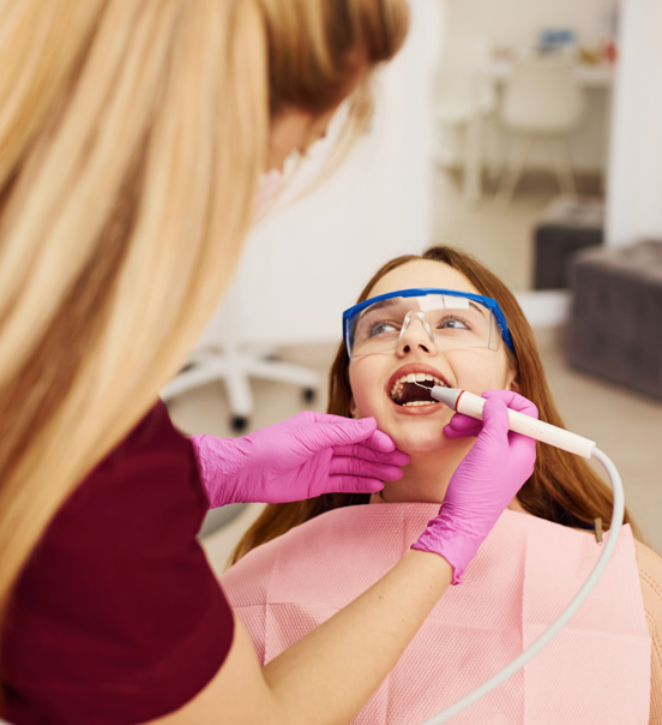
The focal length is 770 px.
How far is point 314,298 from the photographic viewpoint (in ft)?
12.0

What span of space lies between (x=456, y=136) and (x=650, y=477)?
5.77 feet

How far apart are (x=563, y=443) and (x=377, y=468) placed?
335 millimetres

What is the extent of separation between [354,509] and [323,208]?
2.37 m

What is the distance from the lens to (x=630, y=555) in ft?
3.74

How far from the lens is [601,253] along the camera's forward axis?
3.45 meters

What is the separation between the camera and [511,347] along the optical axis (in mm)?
1342

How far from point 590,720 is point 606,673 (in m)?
0.07

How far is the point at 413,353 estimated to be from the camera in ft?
4.04

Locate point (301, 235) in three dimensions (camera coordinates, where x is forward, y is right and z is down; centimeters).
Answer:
(351, -13, -58)

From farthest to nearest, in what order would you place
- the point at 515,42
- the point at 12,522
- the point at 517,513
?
the point at 515,42 > the point at 517,513 > the point at 12,522

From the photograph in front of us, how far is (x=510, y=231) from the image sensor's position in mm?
3752

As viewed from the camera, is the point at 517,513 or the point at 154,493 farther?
the point at 517,513

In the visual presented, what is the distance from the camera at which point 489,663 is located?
1.04 meters

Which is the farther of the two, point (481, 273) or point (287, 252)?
point (287, 252)

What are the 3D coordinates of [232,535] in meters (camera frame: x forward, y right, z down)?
(2.42, -0.31, 0.55)

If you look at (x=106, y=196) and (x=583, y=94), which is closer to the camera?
(x=106, y=196)

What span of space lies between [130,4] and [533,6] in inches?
125

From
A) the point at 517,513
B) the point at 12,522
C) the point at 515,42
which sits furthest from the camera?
the point at 515,42

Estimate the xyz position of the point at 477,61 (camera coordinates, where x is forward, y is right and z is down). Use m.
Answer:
(3.44, 0.66, -1.34)

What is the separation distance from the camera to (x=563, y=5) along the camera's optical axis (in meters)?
3.38

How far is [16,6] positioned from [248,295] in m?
2.99

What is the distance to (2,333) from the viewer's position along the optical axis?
1.92ft
